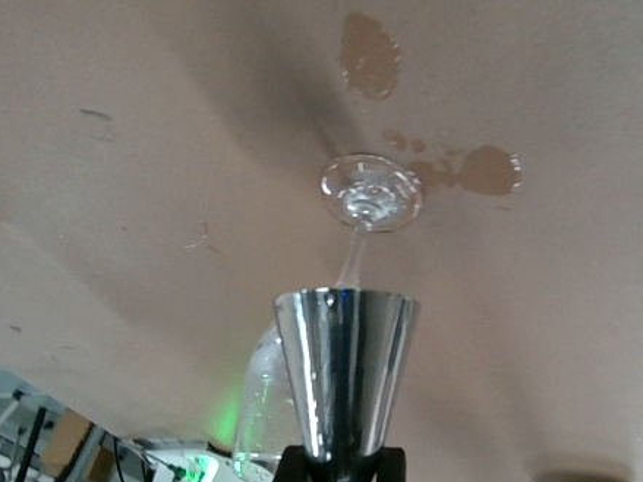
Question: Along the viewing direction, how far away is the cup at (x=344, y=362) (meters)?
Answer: 0.134 meters

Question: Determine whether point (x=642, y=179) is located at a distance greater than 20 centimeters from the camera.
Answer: yep

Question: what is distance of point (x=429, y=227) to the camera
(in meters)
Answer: 0.397 meters

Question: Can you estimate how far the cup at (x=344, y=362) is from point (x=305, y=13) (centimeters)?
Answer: 22.0 centimeters

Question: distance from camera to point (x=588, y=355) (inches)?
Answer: 18.4 inches

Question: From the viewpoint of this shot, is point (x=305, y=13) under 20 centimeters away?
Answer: nope

